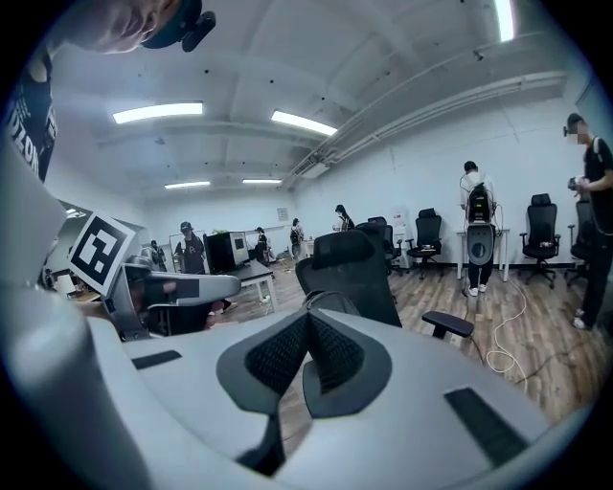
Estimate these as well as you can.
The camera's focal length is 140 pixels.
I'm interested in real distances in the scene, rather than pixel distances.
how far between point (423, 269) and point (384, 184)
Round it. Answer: 201cm
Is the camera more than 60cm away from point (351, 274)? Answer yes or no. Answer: yes
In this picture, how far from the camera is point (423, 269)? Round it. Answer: 244cm
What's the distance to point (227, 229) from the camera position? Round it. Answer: 465cm
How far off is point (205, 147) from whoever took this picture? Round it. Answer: 272cm
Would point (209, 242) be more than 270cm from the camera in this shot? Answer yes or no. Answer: no
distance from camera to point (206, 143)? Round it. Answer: 257cm
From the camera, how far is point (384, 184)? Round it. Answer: 293cm
